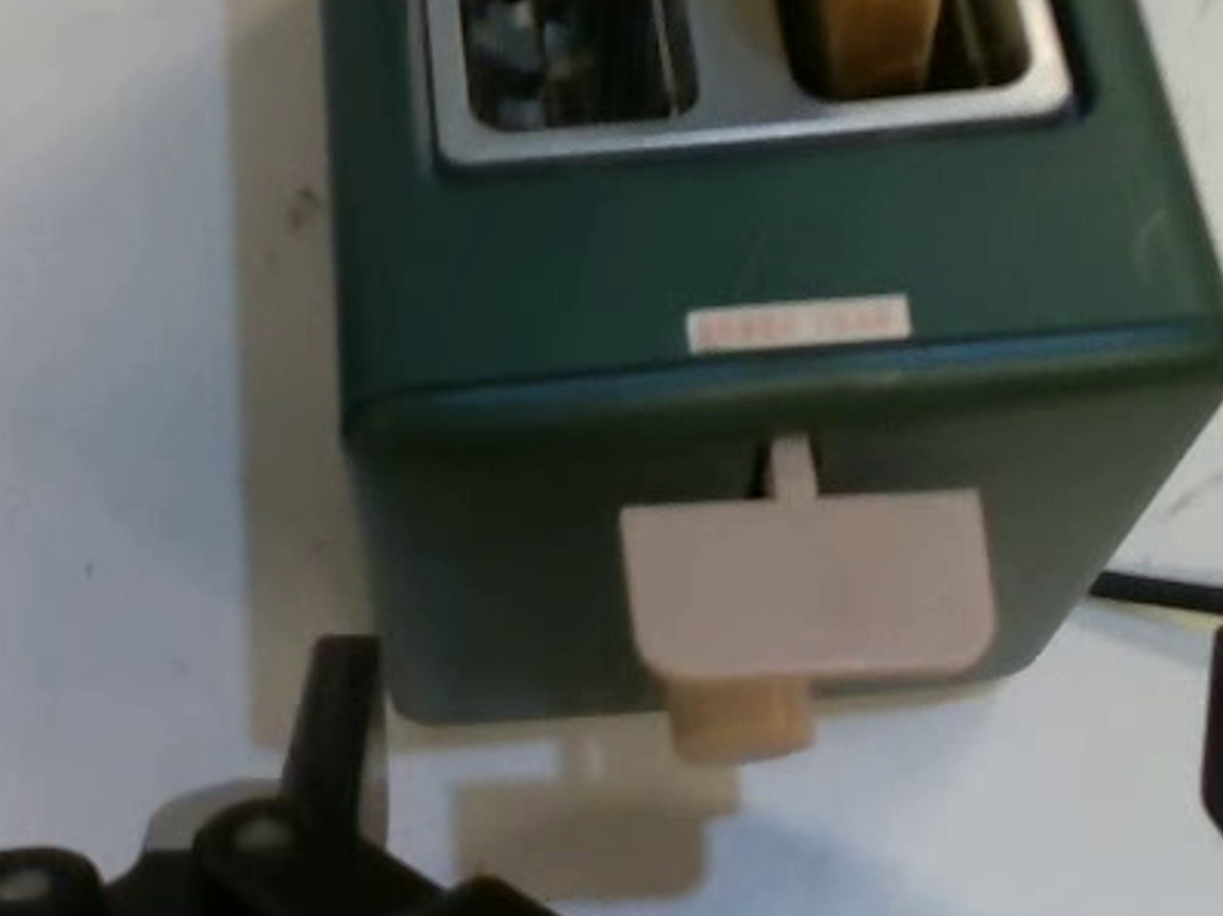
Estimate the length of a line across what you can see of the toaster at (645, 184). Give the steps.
True span ≈ 12.6 cm
Edges: (332, 203), (1182, 154)
Span in pixels = √((1182 − 332)² + (203 − 154)²) = 851 px
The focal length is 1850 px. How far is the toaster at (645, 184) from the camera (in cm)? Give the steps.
Distance = focal length × true span / span in pixels = 1850 × 12.6 / 851 = 27.4 cm
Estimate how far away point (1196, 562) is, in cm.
42.0
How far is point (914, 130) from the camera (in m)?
0.275
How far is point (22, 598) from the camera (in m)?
0.429
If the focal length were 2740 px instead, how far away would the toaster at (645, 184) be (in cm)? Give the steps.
Distance = focal length × true span / span in pixels = 2740 × 12.6 / 851 = 40.6 cm
